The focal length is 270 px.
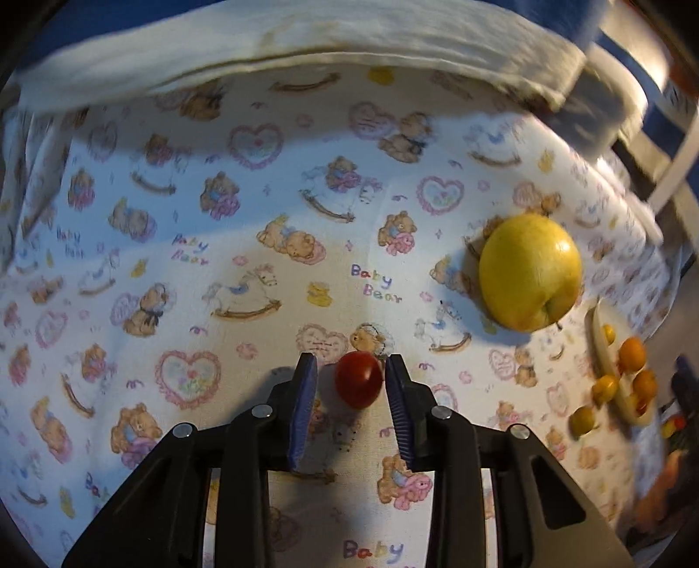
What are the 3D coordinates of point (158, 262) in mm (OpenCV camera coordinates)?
(-128, -20, 147)

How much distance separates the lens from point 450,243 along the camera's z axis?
0.667ft

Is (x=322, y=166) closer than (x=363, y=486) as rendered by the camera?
No

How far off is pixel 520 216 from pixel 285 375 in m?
0.188

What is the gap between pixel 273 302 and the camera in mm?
153

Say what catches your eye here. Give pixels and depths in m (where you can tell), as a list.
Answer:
- printed cloth (219, 209): 0.166 m
- small red tomato (358, 379): 0.120 m
- yellow apple (530, 273): 0.142 m
- plate (605, 349)

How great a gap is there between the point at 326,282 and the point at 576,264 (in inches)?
7.18

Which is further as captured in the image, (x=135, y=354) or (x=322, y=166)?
(x=322, y=166)

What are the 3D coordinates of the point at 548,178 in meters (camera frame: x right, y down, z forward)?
(0.153, -0.087, 0.149)

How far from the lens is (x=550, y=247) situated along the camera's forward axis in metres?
0.138

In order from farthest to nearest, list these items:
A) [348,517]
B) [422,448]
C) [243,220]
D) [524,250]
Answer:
[243,220]
[524,250]
[348,517]
[422,448]

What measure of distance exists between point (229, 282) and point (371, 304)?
90 mm

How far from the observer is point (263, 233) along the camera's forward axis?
178 mm

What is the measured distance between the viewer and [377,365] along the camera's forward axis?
12.8 cm

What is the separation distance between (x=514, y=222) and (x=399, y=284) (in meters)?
0.098

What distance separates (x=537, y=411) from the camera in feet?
0.488

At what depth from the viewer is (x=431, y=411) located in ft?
0.235

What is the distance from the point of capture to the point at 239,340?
133 mm
